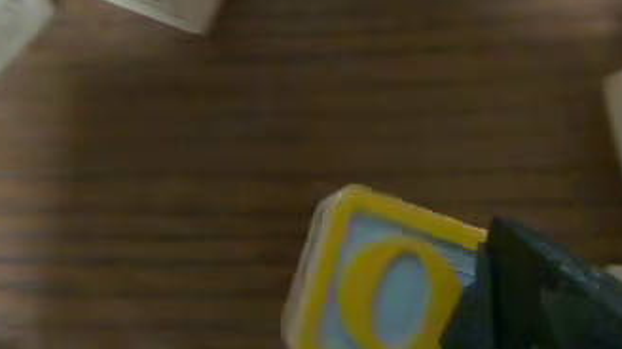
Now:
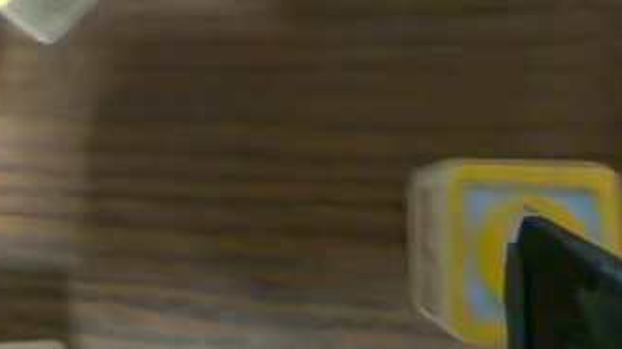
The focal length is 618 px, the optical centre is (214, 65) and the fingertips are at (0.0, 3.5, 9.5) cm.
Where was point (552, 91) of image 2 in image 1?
[496, 133]
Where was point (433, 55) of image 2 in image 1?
[374, 98]
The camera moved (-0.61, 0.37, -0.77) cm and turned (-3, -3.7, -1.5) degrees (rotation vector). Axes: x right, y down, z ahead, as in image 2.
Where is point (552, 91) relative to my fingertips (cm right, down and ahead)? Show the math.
Same point in image 1: (496, 133)
Lens distortion: small
Corrected for the turn = (496, 133) rotated by (3, 3.7, 1.5) degrees = (543, 110)
Disparity in y = 110 − 91 = 19 px
Pixels from centre = 110 − 65 = 45 px
Depth = (focal length × move down − pixels from centre × move ahead) / disparity = (618 × 0.37 − 45 × (-0.77)) / 19 = (228.66 − (-34.65)) / 19 = 263.31 / 19 = 13.9 cm
Right of the camera = (x − centre x) × depth / focal length = (552 − 214) × 13.9 / 618 = 7.6 cm
Down from the camera = (y − centre y) × depth / focal length = (91 − 65) × 13.9 / 618 = 0.6 cm
Offset = (right, down, depth) − fingertips = (7.6, 0.6, 13.9) − (0.0, 3.5, 9.5) = (7.6, -2.9, 4.4) cm
Between the fingers? no
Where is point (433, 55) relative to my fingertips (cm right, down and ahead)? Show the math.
Same point in image 1: (374, 98)
Lens distortion: small
Corrected for the turn = (374, 98) rotated by (3, 3.7, 1.5) degrees = (417, 71)
Disparity in x = 417 − 433 = -16 px
Pixels from centre = 417 − 214 = 203 px
Depth = (focal length × move right − pixels from centre × move ahead) / disparity = (618 × (-0.61) − 203 × (-0.77)) / (-16) = (-376.98 − (-156.31)) / (-16) = -220.67 / (-16) = 13.8 cm
Right of the camera = (x − centre x) × depth / focal length = (433 − 214) × 13.8 / 618 = 4.9 cm
Down from the camera = (y − centre y) × depth / focal length = (55 − 65) × 13.8 / 618 = -0.2 cm
Offset = (right, down, depth) − fingertips = (4.9, -0.2, 13.8) − (0.0, 3.5, 9.5) = (4.9, -3.7, 4.3) cm
Between the fingers? no
